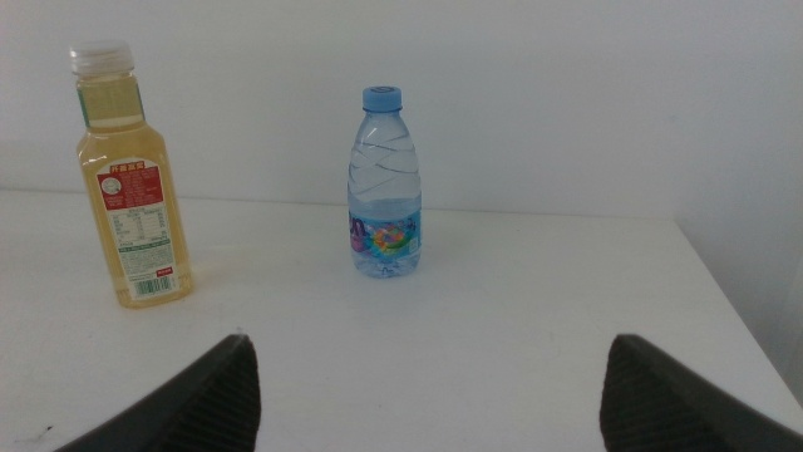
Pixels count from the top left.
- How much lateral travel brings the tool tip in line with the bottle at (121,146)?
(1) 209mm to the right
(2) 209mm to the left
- 2
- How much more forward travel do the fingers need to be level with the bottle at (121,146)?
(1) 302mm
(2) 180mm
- 1
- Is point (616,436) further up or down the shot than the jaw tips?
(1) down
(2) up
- 1
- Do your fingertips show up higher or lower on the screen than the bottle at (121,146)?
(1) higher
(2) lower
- 2
